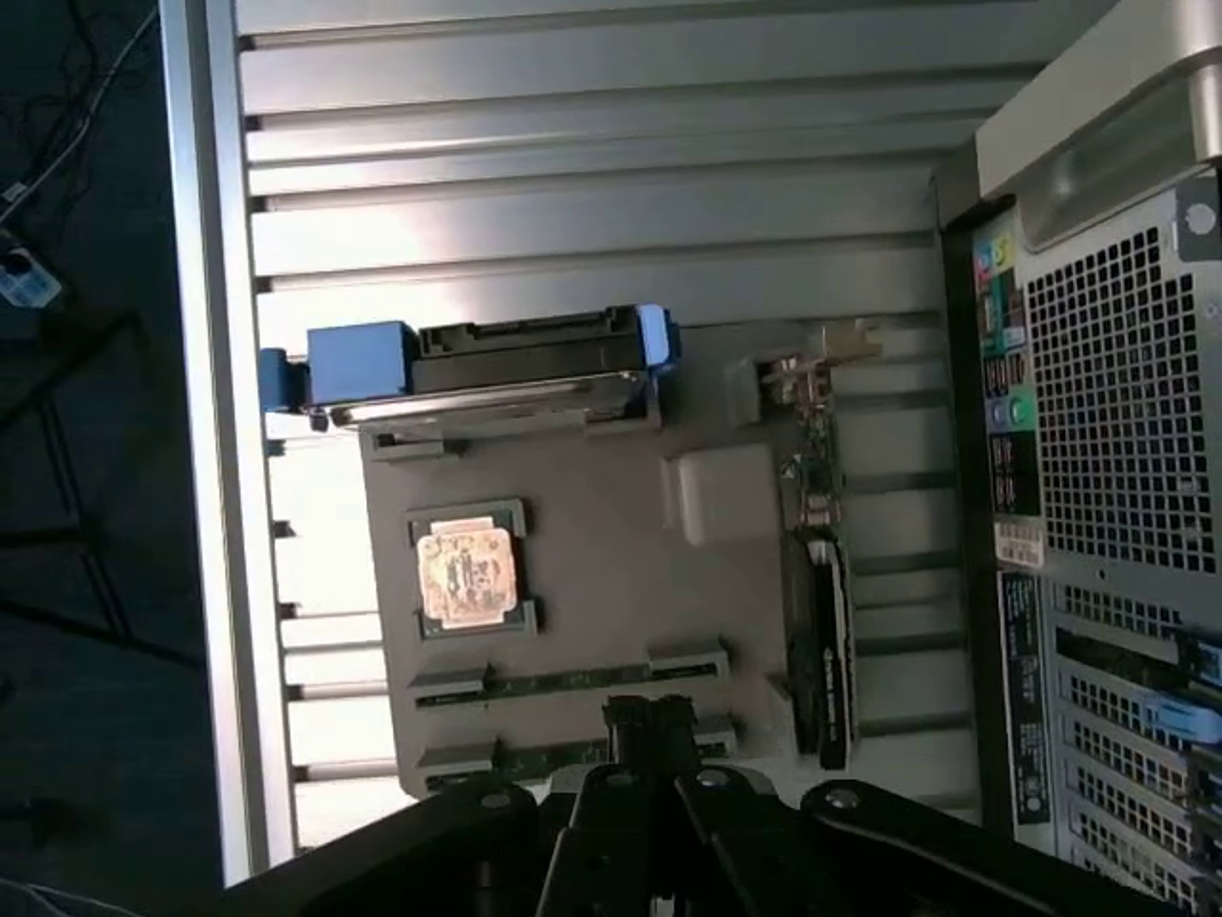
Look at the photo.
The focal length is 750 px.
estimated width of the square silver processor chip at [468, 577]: 4 centimeters
